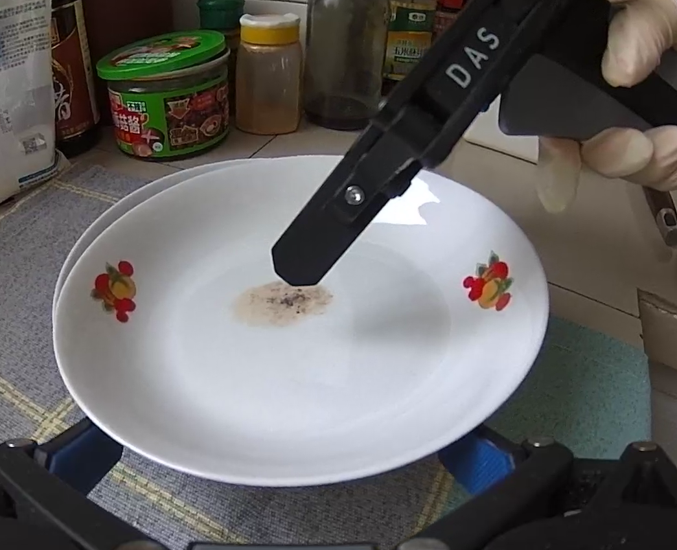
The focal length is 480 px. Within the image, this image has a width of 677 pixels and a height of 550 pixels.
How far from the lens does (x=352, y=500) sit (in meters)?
0.17

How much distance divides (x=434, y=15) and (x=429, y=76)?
1.302ft

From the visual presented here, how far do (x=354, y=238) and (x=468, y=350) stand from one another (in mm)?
60

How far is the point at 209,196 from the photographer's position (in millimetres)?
216

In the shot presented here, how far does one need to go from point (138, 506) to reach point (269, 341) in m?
0.08

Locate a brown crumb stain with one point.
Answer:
(284, 303)

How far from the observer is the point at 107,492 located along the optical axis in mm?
154

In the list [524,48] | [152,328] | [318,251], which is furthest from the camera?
[152,328]

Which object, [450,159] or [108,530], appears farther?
[450,159]

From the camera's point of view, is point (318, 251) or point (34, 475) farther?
point (318, 251)

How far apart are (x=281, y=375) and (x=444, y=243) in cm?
8.9

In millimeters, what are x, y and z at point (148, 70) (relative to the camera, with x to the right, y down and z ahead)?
(-126, -141, 289)

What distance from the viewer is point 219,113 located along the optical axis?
346 mm

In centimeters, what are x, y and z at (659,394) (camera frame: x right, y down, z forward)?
(30.0, 10.5, 36.4)

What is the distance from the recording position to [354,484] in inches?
6.67

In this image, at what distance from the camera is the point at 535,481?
79 millimetres

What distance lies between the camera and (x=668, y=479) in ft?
0.24

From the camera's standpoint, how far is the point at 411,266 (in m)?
0.20
